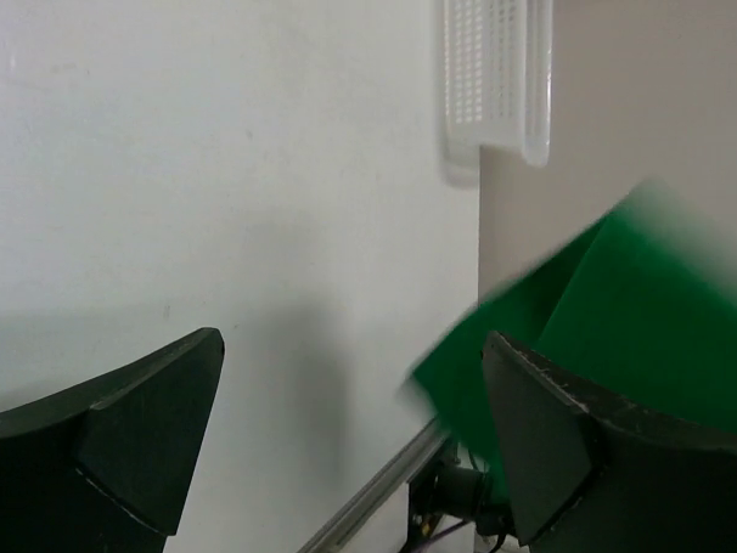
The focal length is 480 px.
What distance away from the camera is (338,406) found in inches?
15.81

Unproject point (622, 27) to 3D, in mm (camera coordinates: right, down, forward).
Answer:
(377, -370, 711)

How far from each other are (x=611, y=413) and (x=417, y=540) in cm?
55.5

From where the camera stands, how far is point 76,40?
194 mm

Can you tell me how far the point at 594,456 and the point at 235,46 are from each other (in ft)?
0.92

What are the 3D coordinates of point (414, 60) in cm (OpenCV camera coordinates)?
(4.9, -23.3, 51.8)

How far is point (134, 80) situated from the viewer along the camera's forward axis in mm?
218

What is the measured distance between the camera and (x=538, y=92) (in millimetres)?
673

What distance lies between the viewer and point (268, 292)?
0.31 meters

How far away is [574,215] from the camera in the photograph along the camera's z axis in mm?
776

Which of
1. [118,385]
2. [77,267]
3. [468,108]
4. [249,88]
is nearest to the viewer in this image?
[118,385]

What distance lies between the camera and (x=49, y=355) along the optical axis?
0.19 metres

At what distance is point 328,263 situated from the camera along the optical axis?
378mm

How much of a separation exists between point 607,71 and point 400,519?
27.48 inches

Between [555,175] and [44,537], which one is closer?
[44,537]

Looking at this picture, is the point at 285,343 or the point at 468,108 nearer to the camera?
the point at 285,343

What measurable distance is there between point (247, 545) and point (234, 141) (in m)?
0.25

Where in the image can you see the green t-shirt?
(619, 320)
